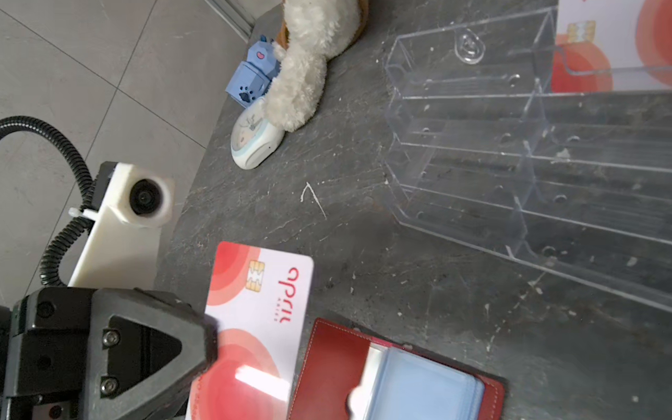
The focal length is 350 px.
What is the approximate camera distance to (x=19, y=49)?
21.30 inches

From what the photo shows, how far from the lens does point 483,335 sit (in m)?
0.254

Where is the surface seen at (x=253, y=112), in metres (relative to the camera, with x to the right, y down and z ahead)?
(-0.128, -0.134, 0.530)

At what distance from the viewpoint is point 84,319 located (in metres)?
0.159

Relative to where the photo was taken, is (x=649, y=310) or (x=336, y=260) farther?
(x=336, y=260)

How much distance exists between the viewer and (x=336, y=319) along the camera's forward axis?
33.4 cm

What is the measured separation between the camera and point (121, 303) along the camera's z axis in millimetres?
157

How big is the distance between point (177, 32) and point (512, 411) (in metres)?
0.819

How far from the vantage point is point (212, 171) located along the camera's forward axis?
0.640 metres

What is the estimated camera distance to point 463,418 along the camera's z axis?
228 millimetres

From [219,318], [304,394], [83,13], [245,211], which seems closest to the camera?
[219,318]

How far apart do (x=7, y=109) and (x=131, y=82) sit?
0.213 m

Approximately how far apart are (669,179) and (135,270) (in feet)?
1.048

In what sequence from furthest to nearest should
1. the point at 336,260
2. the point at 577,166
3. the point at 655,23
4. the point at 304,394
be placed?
the point at 336,260, the point at 304,394, the point at 577,166, the point at 655,23

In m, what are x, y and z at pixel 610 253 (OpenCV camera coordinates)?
(0.160, 0.027, 0.235)

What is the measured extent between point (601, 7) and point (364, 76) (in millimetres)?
284

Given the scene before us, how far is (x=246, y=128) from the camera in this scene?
20.78 inches

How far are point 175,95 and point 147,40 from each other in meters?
0.104

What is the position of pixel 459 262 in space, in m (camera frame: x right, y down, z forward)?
(0.093, 0.040, 0.287)

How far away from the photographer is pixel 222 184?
59.5cm

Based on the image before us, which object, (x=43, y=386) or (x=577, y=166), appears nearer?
(x=43, y=386)

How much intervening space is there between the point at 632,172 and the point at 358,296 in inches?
7.98

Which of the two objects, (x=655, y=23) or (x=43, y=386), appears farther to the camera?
(x=655, y=23)
